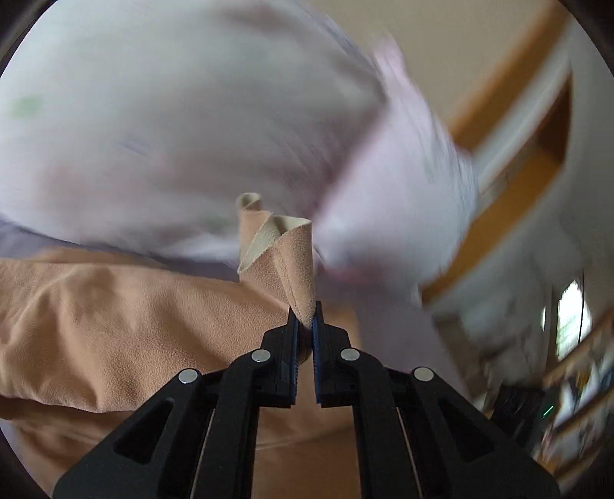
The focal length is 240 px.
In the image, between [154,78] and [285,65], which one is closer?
[154,78]

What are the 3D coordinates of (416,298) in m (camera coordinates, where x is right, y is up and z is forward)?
(0.284, -0.122, 0.547)

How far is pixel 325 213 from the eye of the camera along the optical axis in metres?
0.374

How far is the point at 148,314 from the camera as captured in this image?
17.5 centimetres

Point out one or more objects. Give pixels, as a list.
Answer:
- tan garment [284, 253]

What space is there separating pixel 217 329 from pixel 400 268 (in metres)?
0.413

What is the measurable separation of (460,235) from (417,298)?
196 mm

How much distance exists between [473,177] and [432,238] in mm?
181

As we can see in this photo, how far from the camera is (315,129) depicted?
0.798 feet

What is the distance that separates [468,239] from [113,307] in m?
1.888

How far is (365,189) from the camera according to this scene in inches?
13.73

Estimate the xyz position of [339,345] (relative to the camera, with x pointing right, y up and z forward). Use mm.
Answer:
(14, -37, 88)

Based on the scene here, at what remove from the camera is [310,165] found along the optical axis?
0.279 meters

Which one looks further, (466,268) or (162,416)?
(466,268)

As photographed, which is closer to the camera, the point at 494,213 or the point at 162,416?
the point at 162,416

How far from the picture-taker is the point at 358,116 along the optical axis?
27.3 centimetres

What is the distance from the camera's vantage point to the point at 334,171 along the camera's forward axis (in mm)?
325

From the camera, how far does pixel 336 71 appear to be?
21.0 centimetres
